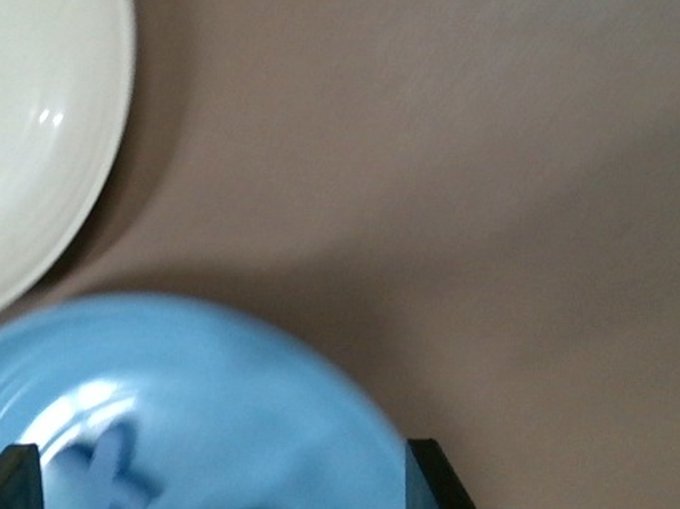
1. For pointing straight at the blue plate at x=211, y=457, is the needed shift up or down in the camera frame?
Down.
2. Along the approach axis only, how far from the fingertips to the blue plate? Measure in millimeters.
49 mm.
